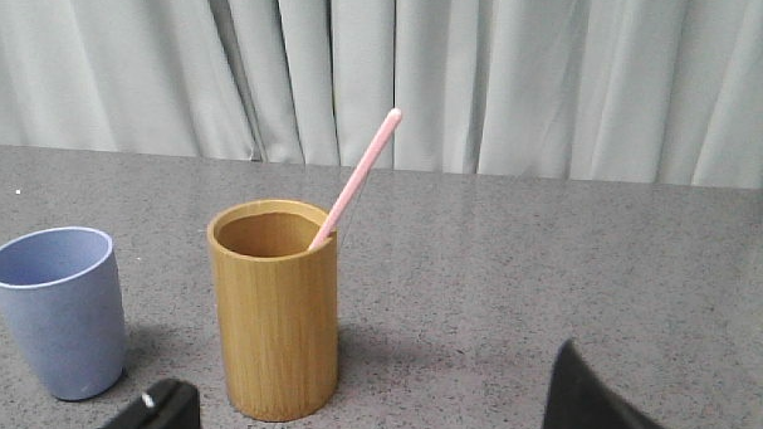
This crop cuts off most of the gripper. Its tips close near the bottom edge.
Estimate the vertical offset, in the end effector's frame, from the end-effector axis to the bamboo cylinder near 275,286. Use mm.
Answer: 78 millimetres down.
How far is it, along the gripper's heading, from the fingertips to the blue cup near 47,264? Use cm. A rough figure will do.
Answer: 31 centimetres.
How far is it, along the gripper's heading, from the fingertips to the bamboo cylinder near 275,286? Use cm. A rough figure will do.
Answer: 24 centimetres.
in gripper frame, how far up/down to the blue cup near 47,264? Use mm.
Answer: 94 millimetres down.
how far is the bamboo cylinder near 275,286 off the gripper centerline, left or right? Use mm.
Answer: 53 millimetres to the left.
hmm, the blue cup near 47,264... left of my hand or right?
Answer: Left.
